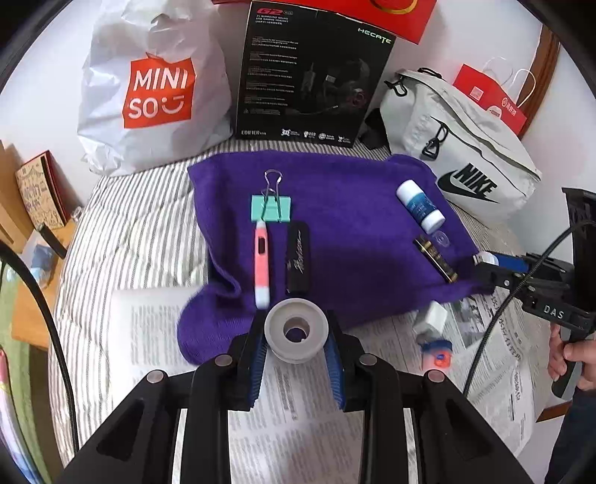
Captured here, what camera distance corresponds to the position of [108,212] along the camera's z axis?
0.22 metres

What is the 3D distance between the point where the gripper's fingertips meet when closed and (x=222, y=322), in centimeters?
5.2

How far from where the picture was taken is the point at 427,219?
0.873ft

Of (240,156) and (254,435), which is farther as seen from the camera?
(240,156)

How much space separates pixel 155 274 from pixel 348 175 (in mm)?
268

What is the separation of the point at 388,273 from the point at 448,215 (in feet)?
0.52

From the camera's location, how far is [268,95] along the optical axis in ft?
0.88

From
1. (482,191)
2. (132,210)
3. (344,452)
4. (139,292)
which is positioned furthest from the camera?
(482,191)

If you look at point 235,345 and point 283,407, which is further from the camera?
point 283,407

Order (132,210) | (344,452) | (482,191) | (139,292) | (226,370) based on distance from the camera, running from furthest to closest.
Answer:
1. (482,191)
2. (132,210)
3. (139,292)
4. (344,452)
5. (226,370)

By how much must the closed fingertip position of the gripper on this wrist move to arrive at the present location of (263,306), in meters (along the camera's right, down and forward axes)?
(-0.024, 0.004, 0.050)

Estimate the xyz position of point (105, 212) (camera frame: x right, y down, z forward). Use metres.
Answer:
(-0.244, -0.060, 0.217)

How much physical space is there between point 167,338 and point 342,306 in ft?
0.52

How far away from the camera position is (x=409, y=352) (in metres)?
0.19

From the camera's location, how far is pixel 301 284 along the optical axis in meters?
0.20

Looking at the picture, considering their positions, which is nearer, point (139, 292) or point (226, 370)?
point (226, 370)

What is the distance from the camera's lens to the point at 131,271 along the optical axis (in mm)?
188

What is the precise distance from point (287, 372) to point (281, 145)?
0.33 meters

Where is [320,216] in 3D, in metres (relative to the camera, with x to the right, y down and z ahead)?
(0.030, -0.049, 0.260)

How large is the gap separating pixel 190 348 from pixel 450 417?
165 mm

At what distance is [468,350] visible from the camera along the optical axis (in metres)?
0.20

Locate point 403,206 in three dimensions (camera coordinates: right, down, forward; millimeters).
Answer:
(159, -77, 303)

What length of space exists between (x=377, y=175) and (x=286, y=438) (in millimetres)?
337

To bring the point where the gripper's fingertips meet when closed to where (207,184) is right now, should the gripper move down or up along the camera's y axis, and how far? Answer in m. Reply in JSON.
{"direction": "up", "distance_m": 0.111}

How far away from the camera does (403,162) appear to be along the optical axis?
32.1cm

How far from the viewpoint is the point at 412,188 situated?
0.918ft

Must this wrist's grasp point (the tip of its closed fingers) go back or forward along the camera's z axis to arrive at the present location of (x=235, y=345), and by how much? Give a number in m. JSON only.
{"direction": "back", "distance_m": 0.040}
